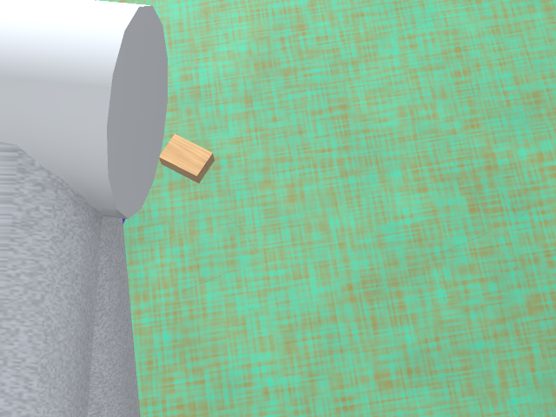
distance camera the block at <187, 158>
a. 78.0cm
b. 50.4cm
a.
distance camera the surface at <186, 235>
a. 47.7cm
b. 76.6cm
c. 29.8cm
b.
distance camera the surface at <144, 42>
a. 73.1cm
b. 154.6cm
c. 34.6cm
d. 326.8cm
c.
distance camera the surface at <442, 291>
a. 35.2cm
b. 73.4cm
b.
distance camera the surface at <123, 162>
a. 65.6cm
b. 33.8cm
b.
distance camera the surface at <43, 0>
a. 33.7cm
b. 64.0cm
c. 17.7cm
a.
What's the depth to the surface at <1, 17>?
a. 4.1cm
b. 32.7cm
c. 16.4cm
d. 8.2cm
b.
Is the surface at <462, 164> nearer than 170cm to the camera or not?
a. No
b. Yes
b.
